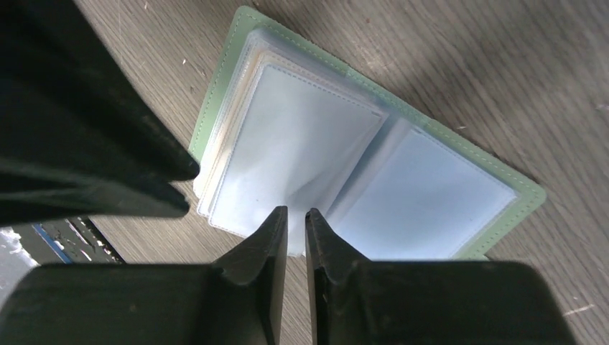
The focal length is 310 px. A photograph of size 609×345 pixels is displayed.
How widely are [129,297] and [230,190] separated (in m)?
0.12

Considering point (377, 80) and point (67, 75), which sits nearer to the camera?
point (67, 75)

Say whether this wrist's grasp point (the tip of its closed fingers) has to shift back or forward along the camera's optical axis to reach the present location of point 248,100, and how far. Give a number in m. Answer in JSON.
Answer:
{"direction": "back", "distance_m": 0.020}

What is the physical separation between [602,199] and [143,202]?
176 millimetres

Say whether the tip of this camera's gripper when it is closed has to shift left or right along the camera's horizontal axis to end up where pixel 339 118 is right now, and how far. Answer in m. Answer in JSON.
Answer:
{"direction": "right", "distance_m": 0.019}

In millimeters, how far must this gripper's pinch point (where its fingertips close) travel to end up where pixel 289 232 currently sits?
19

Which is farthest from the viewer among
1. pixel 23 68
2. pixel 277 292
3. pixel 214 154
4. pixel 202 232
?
pixel 202 232

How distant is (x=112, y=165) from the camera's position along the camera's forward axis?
0.08 m

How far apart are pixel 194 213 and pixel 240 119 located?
0.338ft

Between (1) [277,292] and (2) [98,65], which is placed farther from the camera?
(1) [277,292]

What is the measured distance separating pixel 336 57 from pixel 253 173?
0.07 meters

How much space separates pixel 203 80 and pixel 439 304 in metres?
0.17

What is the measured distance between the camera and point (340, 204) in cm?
15.6

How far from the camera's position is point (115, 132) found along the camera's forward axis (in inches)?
3.58

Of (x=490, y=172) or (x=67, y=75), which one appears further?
(x=490, y=172)

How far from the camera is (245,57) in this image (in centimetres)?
15.2

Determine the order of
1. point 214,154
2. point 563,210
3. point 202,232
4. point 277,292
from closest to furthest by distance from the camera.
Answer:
1. point 277,292
2. point 563,210
3. point 214,154
4. point 202,232

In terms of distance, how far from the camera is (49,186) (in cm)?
8.1

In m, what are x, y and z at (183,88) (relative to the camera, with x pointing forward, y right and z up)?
(0.177, -0.067, 0.050)

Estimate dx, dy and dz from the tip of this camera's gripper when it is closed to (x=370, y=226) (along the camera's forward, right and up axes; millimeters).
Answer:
(8, 38, -7)

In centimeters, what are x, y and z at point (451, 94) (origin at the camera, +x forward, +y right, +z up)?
(13.1, 6.4, 3.5)

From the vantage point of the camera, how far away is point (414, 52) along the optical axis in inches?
5.11

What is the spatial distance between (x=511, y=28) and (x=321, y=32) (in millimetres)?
75

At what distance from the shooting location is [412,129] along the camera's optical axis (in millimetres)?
135

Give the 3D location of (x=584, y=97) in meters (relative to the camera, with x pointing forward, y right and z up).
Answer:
(0.116, 0.107, 0.030)

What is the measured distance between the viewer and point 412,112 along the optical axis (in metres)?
0.14

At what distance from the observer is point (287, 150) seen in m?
0.14
